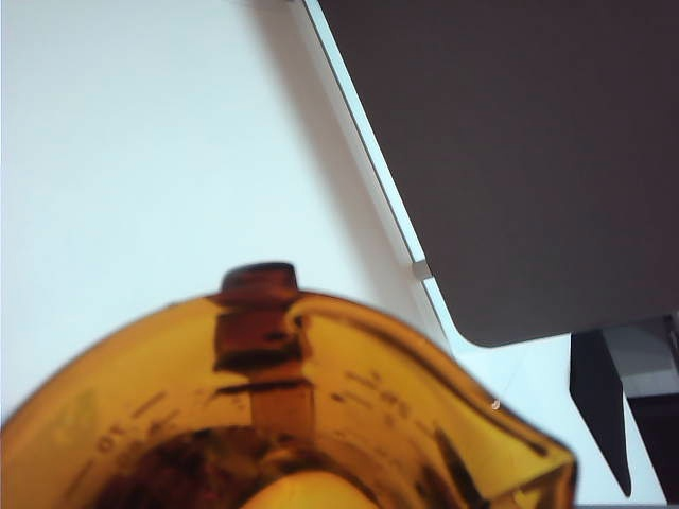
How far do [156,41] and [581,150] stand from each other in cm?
35.0

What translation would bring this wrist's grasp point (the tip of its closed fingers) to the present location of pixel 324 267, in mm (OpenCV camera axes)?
(-10, -24, 327)

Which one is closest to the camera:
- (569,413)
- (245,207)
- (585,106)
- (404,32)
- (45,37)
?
(45,37)

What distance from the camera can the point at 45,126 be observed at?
0.880 feet

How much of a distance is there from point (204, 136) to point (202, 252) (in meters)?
0.093

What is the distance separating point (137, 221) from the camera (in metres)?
0.295

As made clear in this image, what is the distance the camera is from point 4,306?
227mm

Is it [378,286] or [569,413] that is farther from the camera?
[569,413]

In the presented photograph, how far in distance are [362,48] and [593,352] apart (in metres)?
0.865

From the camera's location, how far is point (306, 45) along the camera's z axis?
0.511 meters

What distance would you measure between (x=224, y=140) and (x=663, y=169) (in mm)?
348

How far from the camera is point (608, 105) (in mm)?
394

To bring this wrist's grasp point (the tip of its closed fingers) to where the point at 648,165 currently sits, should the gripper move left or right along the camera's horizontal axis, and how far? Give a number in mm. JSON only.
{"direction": "right", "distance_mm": 253}

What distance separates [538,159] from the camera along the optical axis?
434 millimetres

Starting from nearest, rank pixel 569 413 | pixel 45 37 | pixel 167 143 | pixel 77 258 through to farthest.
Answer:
pixel 77 258, pixel 45 37, pixel 167 143, pixel 569 413

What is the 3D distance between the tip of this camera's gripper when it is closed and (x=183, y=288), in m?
0.229

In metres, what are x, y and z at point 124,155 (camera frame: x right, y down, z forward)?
(-0.138, -0.061, 0.302)

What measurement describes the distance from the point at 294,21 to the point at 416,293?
31.8 cm

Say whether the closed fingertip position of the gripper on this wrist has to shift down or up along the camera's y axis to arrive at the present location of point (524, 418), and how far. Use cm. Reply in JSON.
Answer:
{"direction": "down", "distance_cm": 18.9}

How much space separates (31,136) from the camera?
26.1 centimetres

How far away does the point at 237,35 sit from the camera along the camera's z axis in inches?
16.79

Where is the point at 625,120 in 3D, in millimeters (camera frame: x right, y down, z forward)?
(225, -107, 390)

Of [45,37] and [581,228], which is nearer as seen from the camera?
[45,37]

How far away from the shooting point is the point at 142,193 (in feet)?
0.996

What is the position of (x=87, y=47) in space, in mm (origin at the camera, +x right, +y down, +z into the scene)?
(-162, -129, 304)

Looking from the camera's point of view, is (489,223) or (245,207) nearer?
(245,207)

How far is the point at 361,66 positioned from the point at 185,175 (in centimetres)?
25.2
